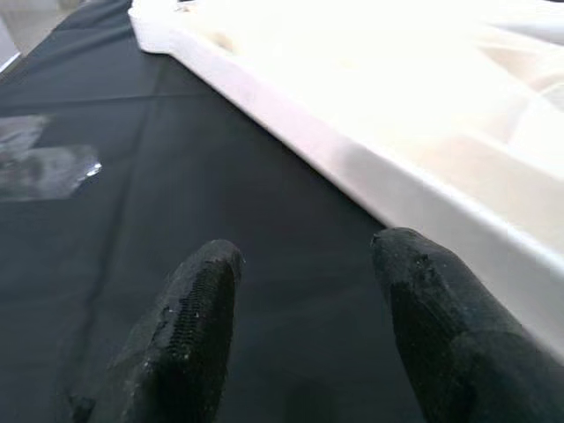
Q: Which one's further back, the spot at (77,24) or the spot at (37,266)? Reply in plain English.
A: The more distant is the spot at (77,24).
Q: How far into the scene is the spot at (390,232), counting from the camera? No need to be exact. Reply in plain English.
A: Somewhere near 92 millimetres.
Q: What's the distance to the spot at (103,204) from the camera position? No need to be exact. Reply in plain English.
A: I'd say 235 millimetres.
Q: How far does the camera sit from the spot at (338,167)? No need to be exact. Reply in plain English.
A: 203 millimetres from the camera.
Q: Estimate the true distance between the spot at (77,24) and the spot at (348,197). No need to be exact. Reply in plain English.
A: That's roughly 452 millimetres.
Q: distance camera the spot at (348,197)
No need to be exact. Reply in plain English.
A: Somewhere near 219 millimetres.
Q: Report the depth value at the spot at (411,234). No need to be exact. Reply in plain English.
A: It's about 88 millimetres away.
